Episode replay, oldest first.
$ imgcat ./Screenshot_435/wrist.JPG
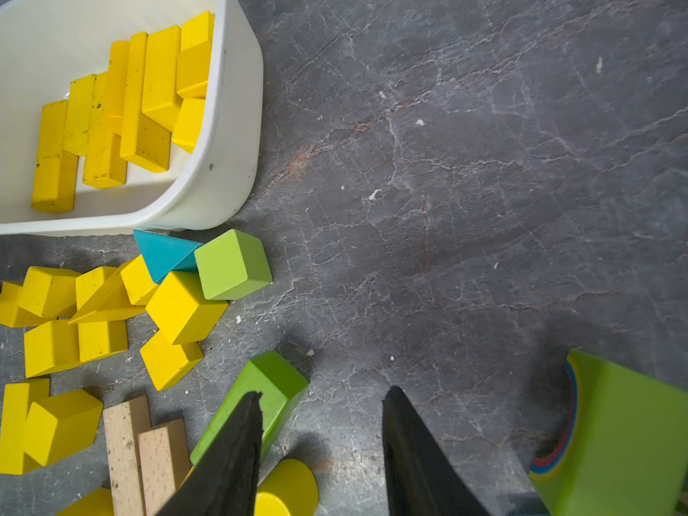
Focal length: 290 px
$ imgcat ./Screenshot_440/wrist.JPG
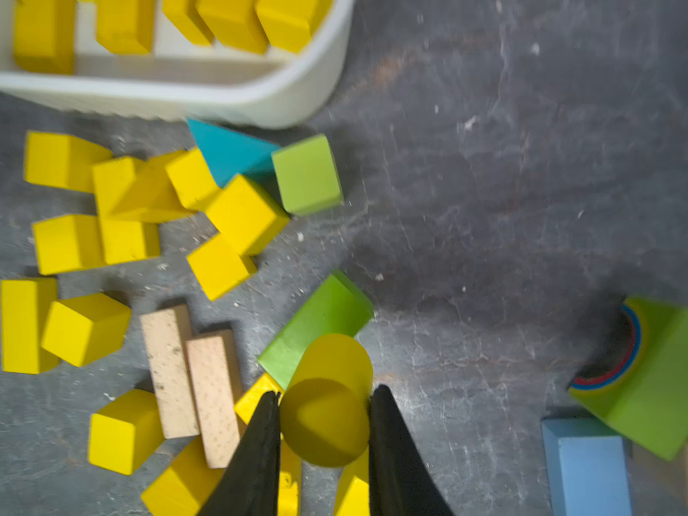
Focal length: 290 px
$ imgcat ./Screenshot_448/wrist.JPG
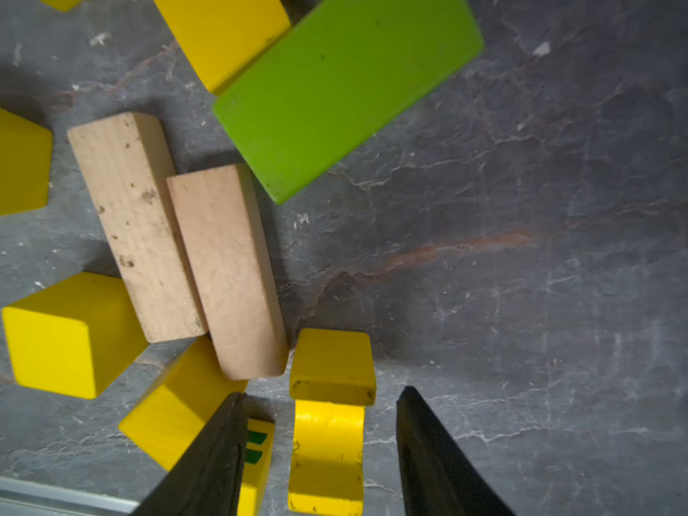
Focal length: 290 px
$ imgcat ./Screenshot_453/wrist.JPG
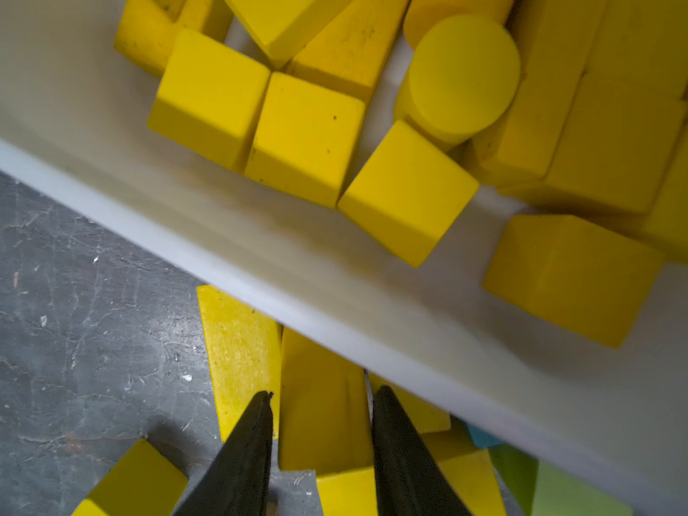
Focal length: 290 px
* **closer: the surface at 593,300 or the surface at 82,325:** the surface at 593,300
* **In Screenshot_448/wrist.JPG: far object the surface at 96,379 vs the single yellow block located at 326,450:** the single yellow block located at 326,450
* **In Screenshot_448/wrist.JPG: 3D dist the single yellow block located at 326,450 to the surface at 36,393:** 146 millimetres
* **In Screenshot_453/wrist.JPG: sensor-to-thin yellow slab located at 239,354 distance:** 106 millimetres
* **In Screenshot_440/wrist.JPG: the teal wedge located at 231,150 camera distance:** 148 millimetres
